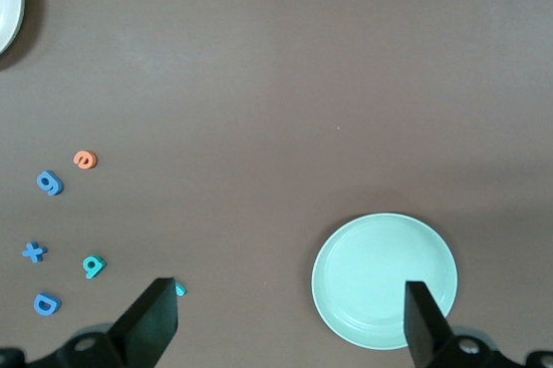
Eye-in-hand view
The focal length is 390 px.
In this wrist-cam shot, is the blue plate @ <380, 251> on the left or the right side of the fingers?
Right, no doubt.
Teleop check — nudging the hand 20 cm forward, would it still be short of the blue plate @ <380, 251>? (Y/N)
Y
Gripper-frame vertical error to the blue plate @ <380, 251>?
Shift 12.9 cm down.
